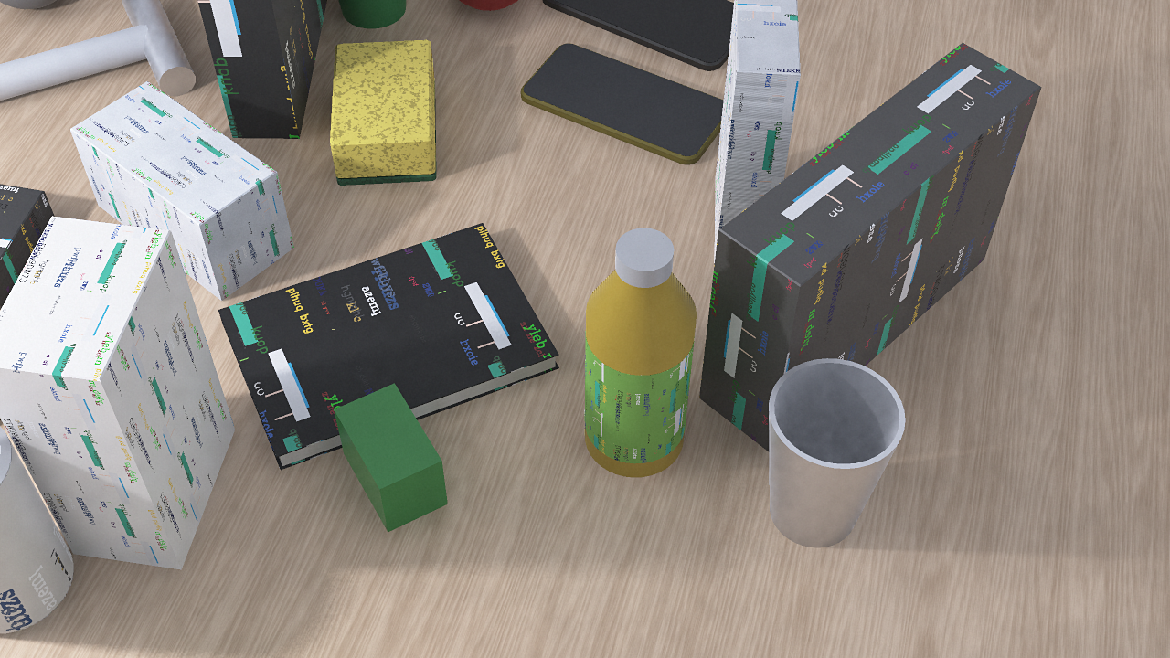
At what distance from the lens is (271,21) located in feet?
3.080

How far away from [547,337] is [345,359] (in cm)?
12.6

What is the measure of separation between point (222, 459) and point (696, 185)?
14.79 inches

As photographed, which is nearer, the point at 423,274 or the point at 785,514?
the point at 785,514

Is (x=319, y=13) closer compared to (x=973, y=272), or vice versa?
(x=973, y=272)

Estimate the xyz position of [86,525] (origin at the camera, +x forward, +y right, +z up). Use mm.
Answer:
(775, -272, -107)

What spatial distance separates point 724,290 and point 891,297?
0.412ft

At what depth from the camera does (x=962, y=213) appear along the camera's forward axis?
859mm

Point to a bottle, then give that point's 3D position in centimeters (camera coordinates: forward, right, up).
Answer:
(638,359), at (75.2, 2.8, -1.6)

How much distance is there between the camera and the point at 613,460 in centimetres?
83.1

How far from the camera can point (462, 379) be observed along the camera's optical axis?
0.867 m

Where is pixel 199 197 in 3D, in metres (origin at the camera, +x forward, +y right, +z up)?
(0.883, -0.240, 0.082)

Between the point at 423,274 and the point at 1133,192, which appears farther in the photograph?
the point at 1133,192

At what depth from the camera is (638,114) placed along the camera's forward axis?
1.028 metres

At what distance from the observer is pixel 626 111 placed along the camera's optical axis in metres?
1.030

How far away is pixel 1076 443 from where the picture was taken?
85.7 cm

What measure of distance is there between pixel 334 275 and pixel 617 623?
30.2 centimetres

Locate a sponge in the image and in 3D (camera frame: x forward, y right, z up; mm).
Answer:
(383, 112), at (980, -139, 149)

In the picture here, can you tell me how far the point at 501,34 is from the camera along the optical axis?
1.097 meters
